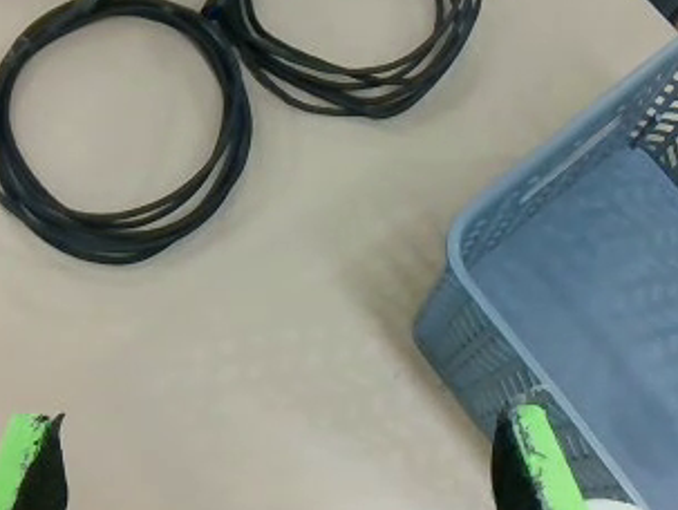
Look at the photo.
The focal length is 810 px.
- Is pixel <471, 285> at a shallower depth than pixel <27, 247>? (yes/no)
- Yes.
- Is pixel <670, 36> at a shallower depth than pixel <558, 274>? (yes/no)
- No.
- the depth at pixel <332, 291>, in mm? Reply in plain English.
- About 445 mm from the camera.
